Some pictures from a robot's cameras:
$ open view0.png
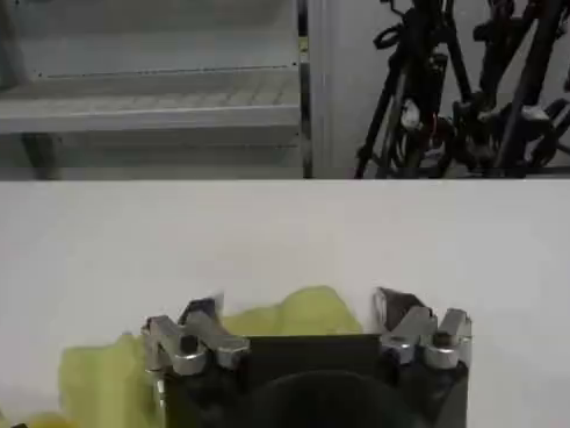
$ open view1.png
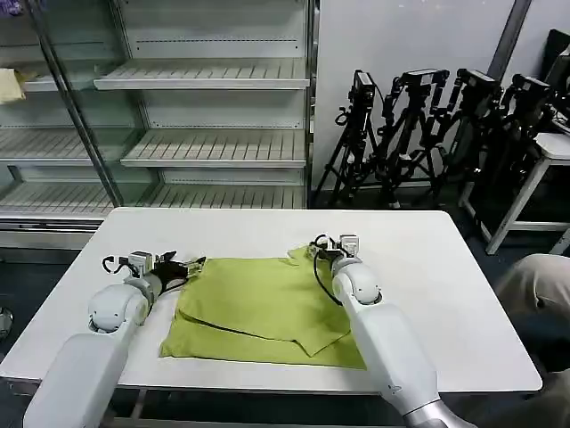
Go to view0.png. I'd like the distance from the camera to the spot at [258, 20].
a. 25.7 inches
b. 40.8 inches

b

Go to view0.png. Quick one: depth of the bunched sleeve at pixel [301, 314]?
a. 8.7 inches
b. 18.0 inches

a

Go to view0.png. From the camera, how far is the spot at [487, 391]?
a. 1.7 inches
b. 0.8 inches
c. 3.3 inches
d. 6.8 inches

d

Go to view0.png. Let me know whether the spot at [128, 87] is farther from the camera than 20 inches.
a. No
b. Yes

b

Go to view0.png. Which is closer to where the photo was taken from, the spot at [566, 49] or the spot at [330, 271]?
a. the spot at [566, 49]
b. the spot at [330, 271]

b

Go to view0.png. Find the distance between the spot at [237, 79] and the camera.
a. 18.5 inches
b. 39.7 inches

b

